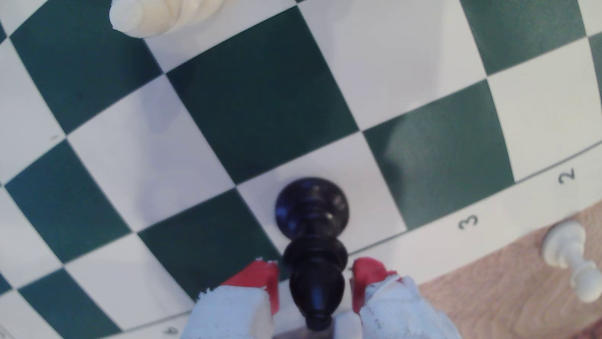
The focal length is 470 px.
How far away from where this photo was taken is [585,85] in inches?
4.35

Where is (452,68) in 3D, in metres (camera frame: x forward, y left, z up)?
(0.110, -0.038, 0.026)

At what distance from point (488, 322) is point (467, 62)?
0.106m

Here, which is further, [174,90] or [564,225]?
[564,225]

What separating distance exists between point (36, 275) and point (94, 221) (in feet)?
0.147

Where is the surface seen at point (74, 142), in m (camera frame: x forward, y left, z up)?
(0.119, 0.065, 0.008)

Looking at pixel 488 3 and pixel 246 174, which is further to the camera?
pixel 246 174

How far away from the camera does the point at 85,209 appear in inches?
5.12

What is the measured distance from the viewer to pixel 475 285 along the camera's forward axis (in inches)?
5.88

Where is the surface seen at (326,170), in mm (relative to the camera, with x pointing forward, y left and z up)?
(125, -7, 0)

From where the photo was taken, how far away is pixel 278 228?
0.416 feet

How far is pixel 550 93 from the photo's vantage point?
4.42 inches

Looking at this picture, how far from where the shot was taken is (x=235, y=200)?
0.129 meters

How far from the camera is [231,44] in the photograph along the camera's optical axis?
10.7 cm

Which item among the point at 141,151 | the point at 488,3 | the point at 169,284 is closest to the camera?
the point at 488,3

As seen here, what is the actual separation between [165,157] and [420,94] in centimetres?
6.9

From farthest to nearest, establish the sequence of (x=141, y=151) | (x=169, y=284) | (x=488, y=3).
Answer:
(x=169, y=284)
(x=141, y=151)
(x=488, y=3)

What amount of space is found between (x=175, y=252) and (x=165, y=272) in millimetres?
10

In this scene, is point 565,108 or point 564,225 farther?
point 564,225

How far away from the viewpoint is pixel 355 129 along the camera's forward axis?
119 mm

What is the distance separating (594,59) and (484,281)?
0.284ft

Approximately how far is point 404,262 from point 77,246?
0.107m

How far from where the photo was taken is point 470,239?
13.7cm
